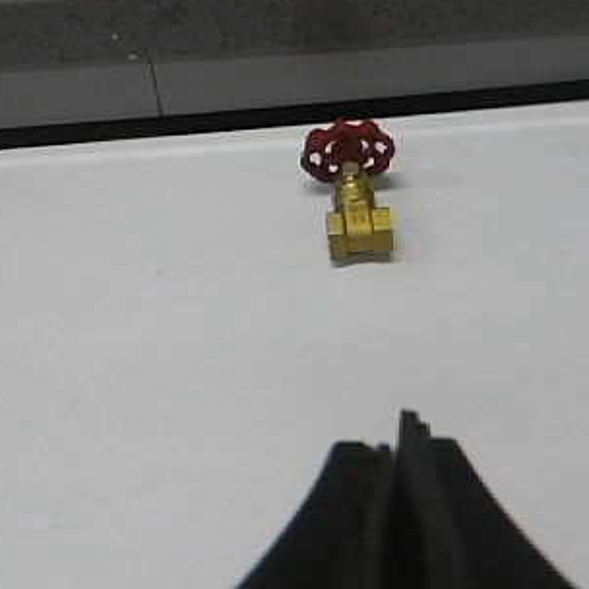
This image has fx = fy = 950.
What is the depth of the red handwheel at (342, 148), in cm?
52.8
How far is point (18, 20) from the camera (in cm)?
50.6
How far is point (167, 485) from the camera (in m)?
0.41
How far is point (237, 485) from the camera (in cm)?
40.8
